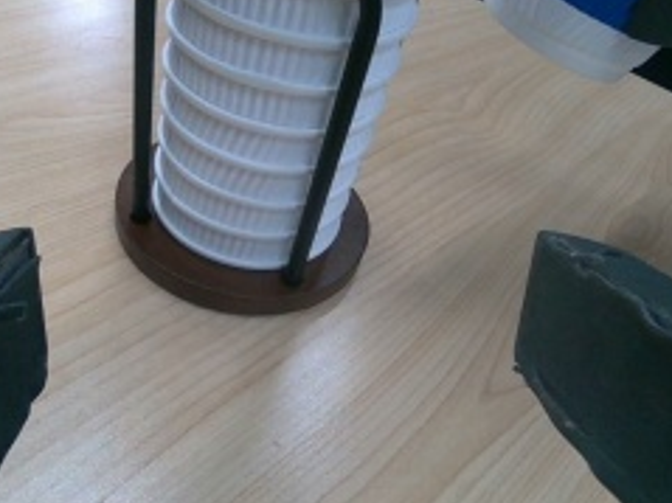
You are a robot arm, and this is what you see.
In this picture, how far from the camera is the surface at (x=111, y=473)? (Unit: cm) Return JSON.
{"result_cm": 17.0}
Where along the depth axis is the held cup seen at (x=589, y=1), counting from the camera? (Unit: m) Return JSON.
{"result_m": 0.200}
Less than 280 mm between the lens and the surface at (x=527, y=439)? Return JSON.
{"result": true}
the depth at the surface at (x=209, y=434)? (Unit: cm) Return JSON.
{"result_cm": 18.9}
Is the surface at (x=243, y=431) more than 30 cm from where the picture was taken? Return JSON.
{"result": false}
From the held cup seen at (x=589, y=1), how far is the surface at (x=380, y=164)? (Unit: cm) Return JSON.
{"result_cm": 14.0}
